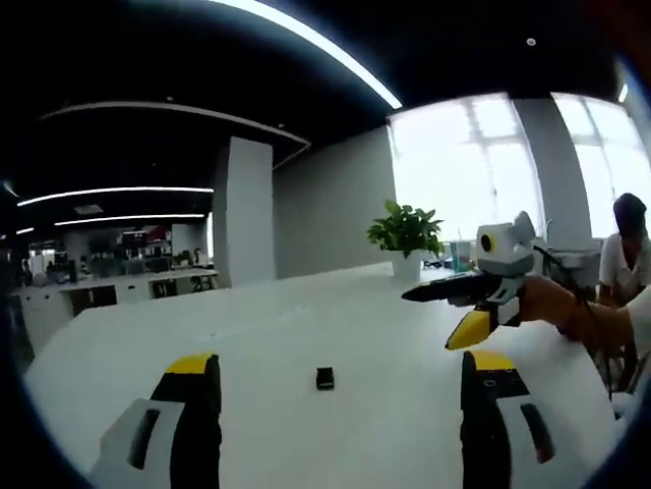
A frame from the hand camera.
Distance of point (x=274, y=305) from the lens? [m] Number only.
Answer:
0.59
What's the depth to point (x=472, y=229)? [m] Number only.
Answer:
1.98
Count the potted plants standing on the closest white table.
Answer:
One potted plant
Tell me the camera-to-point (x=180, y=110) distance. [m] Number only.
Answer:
1.69
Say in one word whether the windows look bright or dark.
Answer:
Bright
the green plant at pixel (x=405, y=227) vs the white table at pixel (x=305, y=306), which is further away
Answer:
green plant
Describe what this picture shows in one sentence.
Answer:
A wide-angle view of an office with a white table holding a small black object and a potted plant, while a hand holds a gripper device with yellow tips on the right.
